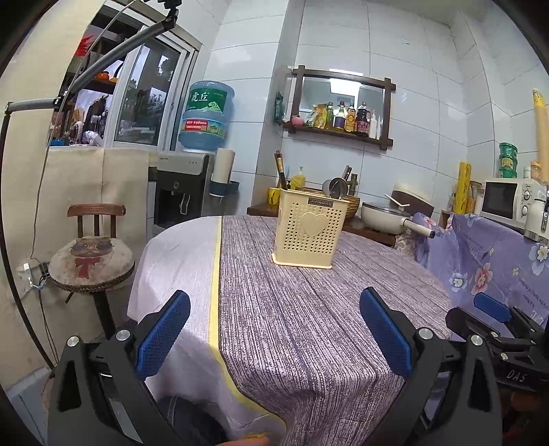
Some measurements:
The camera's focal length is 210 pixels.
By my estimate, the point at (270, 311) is 0.27 m from the camera.
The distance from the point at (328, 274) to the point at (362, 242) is 0.37 m.
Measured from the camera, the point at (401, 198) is 1.07 m away.
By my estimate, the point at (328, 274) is 0.42 m from the camera.
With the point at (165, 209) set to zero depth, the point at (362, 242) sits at -0.30 m.
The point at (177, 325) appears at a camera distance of 0.09 m.
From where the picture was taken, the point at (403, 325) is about 0.07 m away.
